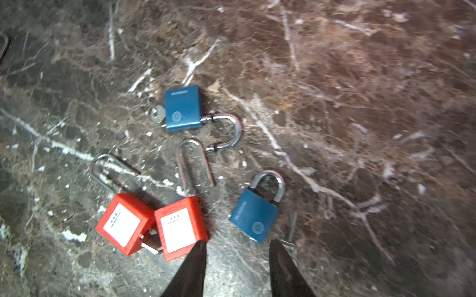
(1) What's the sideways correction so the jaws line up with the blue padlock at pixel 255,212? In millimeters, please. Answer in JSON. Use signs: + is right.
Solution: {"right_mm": 20}
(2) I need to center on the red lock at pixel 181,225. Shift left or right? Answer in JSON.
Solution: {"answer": "left"}
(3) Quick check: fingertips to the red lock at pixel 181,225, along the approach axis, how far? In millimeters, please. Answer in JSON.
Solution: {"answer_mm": 51}
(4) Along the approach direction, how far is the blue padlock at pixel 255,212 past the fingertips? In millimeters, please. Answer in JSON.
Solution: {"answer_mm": 55}
